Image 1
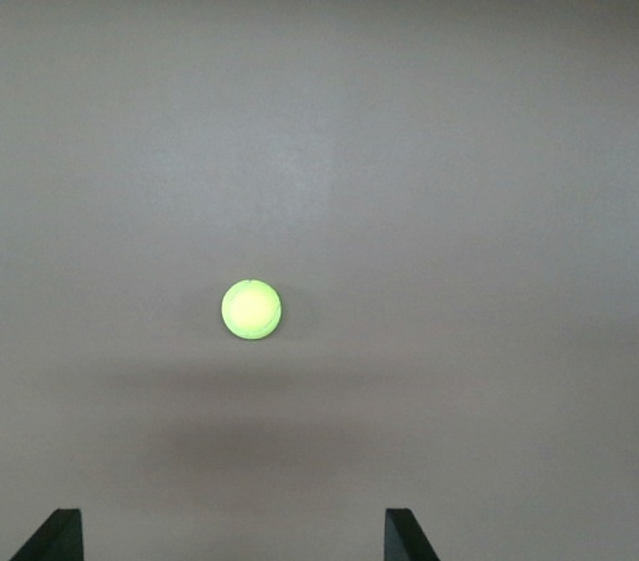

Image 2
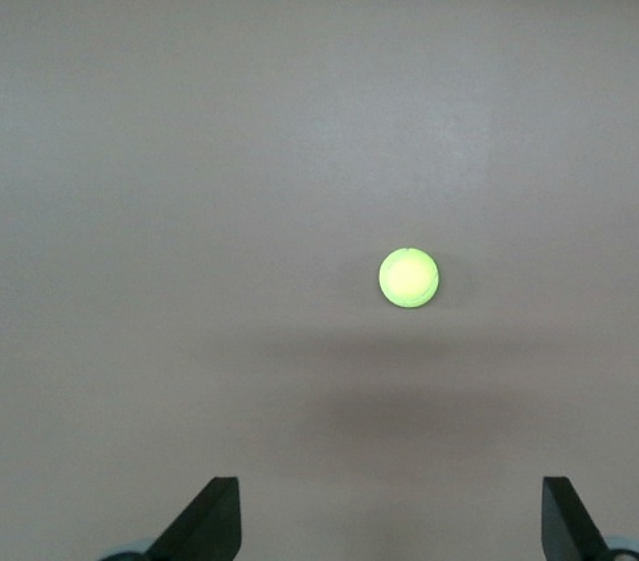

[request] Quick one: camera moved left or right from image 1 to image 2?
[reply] left
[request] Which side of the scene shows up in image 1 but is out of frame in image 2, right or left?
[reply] right
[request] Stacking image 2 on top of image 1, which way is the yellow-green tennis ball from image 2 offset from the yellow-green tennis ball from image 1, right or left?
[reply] right
